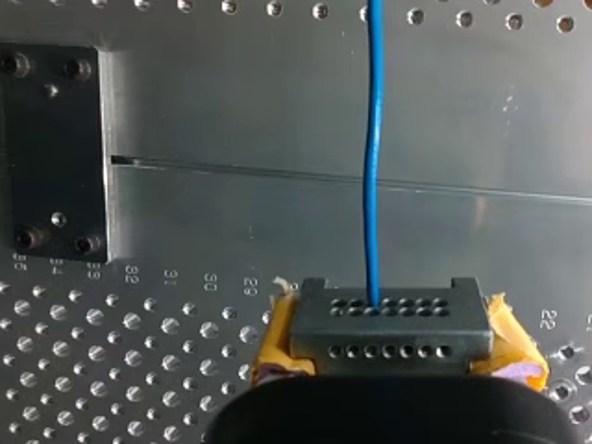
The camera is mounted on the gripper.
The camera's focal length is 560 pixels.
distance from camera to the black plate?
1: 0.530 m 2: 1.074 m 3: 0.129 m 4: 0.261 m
4
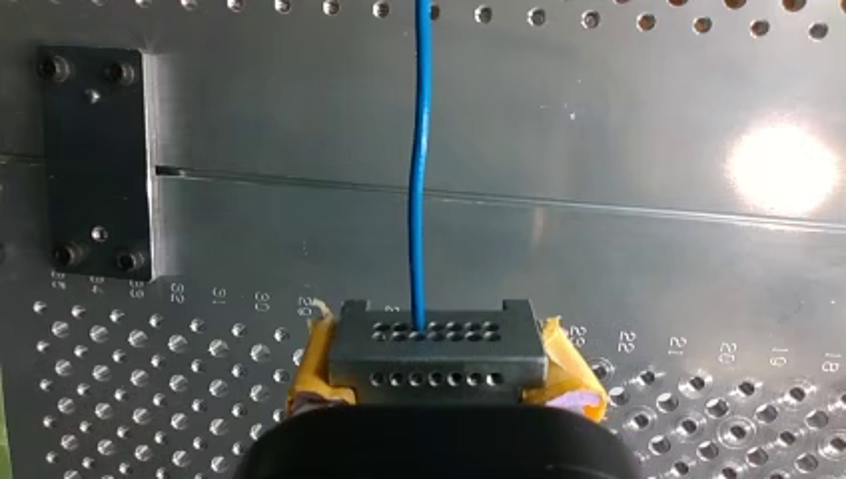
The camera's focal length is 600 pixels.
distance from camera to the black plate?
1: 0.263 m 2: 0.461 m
1
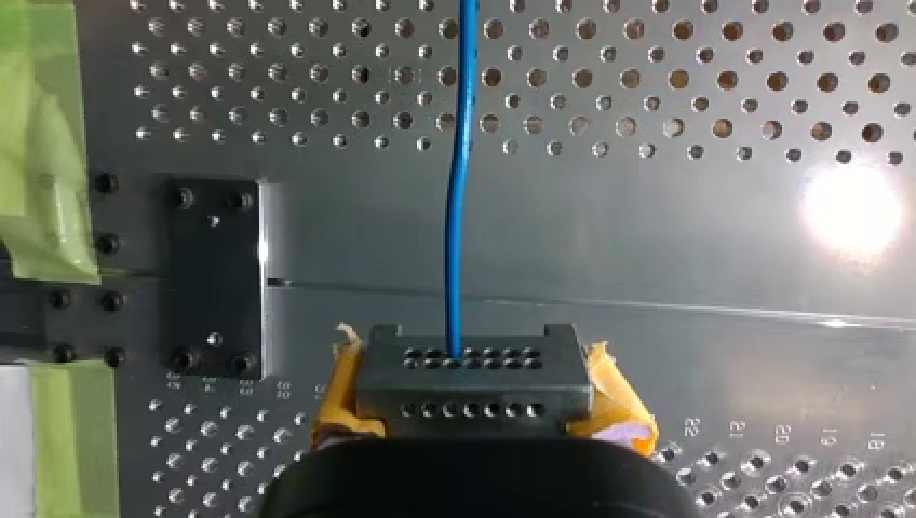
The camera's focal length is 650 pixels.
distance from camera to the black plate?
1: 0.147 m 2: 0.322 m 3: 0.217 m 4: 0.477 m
2
